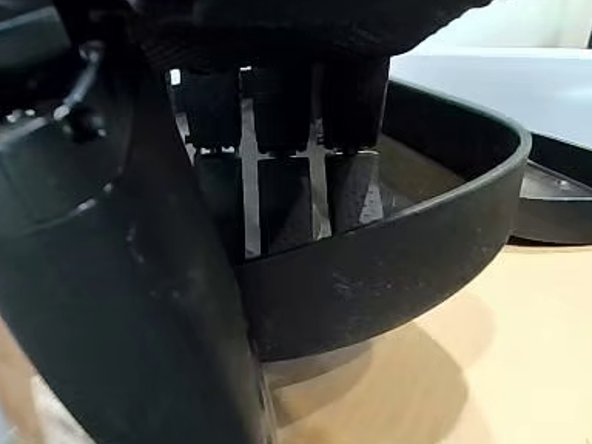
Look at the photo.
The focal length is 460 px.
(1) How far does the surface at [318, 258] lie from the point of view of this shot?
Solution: 8.3 cm
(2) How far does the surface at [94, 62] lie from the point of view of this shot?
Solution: 5.1 cm
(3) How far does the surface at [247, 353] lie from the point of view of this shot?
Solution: 7.7 cm
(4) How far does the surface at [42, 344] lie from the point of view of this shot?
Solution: 5.8 cm
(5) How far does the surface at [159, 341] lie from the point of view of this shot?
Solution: 6.1 cm
